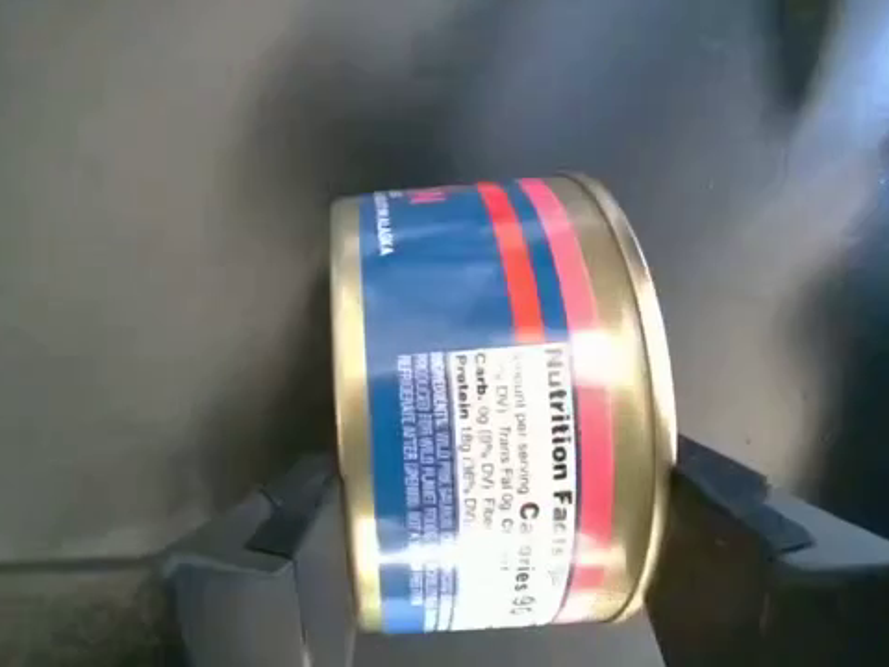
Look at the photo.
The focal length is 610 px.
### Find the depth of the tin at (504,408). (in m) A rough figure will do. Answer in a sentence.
The tin at (504,408) lies at roughly 0.08 m from the camera.

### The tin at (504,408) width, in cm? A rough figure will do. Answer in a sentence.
A grasp on the tin at (504,408) requires a jaw opening of about 5 cm.

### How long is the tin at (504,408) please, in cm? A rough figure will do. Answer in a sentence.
The span of the tin at (504,408) along its longest direction is 7 cm.

